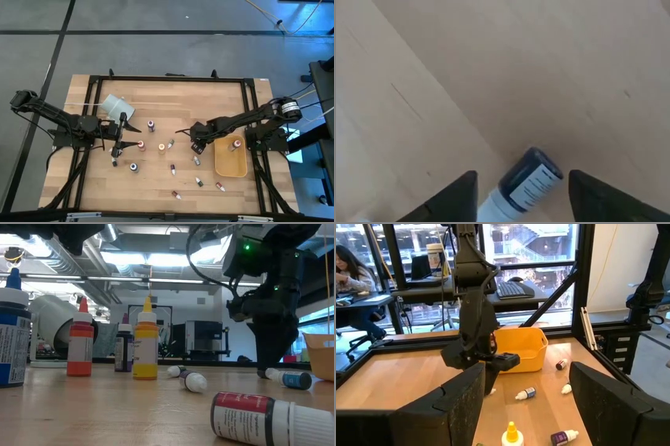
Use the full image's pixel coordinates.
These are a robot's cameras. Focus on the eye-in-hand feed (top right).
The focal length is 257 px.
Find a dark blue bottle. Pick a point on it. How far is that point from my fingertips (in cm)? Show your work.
Where the fingertips would meet: at (521, 184), depth ≈ 10.9 cm
Dark blue bottle: at (530, 182), depth ≈ 10.3 cm
Forward = object depth - fingertip depth = 10.3 - 10.9 = -0.6 cm
Right of the fingertips ≈ 0.3 cm
Down from the fingertips ≈ -0.2 cm
Straight-line distance = √(forward² + right² + down²) = √((-0.6)² + 0.3² + (-0.2)²) = 0.7 cm
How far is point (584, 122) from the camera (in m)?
0.114
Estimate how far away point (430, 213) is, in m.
0.066
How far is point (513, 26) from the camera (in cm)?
11.0
